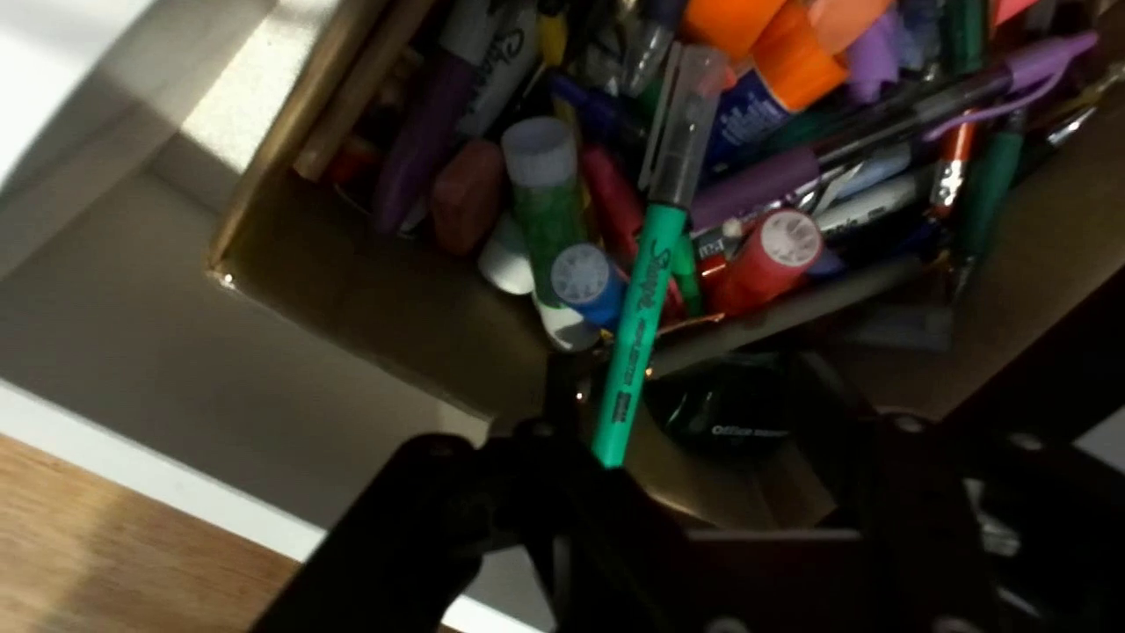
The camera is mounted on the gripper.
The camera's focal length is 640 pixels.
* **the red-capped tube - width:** 2 cm
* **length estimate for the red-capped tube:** 4 cm
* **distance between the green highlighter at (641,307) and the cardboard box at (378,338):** 7 cm
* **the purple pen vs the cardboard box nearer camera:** the cardboard box
